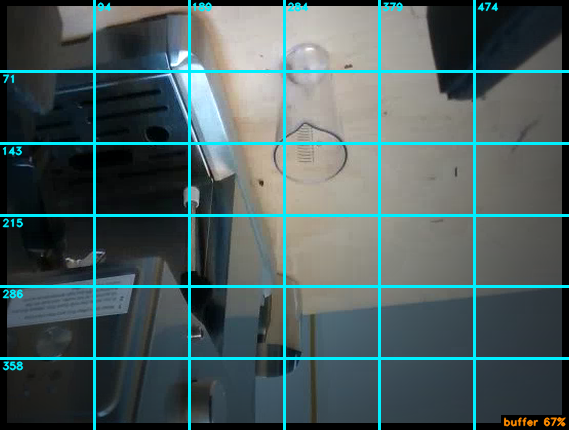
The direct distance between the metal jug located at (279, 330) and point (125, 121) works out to 299 millimeters.
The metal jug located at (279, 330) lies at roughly 673 millimeters from the camera.
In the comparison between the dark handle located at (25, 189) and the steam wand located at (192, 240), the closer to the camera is the dark handle.
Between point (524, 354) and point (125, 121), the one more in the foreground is point (125, 121).
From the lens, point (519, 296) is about 1120 millimeters away.
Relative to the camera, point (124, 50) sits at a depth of 449 millimeters.
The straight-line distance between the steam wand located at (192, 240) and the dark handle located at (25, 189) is 157 millimeters.
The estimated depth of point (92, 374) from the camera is 292 millimeters.
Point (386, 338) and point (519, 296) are 243 millimeters apart.
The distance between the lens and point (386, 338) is 1151 millimeters.
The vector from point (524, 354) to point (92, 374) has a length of 916 millimeters.
